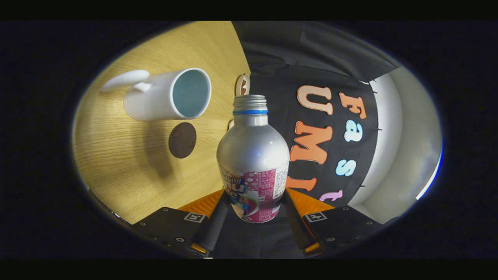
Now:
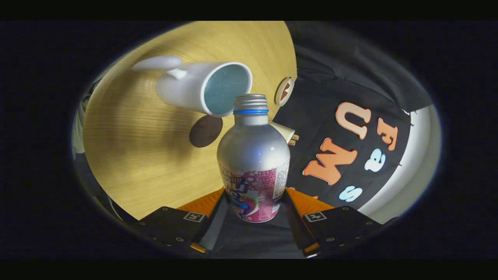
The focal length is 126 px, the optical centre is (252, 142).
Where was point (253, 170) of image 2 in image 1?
moved
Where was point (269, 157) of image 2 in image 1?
moved
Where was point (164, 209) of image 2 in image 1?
on the gripper
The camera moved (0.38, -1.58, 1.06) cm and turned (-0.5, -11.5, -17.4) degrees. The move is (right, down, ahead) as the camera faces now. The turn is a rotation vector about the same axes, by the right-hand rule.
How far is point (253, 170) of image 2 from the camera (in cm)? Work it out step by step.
Same point in image 1: it moved, so can't triangulate
Depth ≈ 9.4 cm
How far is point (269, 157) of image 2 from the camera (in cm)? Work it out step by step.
Same point in image 1: it moved, so can't triangulate
Depth ≈ 9.4 cm
